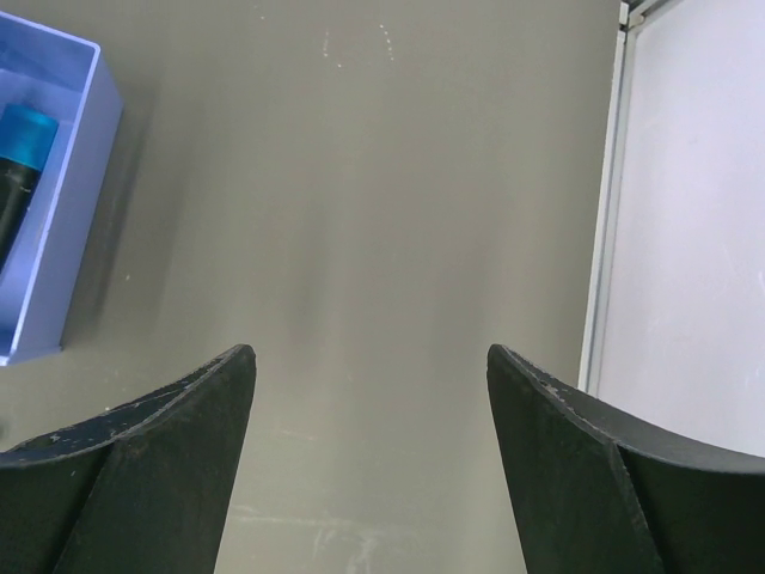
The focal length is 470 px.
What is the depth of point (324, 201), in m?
0.340
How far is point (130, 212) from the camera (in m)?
0.304
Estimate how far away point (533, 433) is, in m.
0.105
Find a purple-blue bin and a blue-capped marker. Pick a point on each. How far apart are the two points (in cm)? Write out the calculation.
Purple-blue bin: pixel (54, 72), depth ≈ 27.5 cm
Blue-capped marker: pixel (28, 130), depth ≈ 27.4 cm
Gap in the image plane ≈ 3.8 cm
Depth gap = 27.5 - 27.4 = 0.1 cm
Distance = sqrt(gap in the image plane^2 + depth gap^2) = sqrt(3.8^2 + 0.1^2) = 3.8 cm
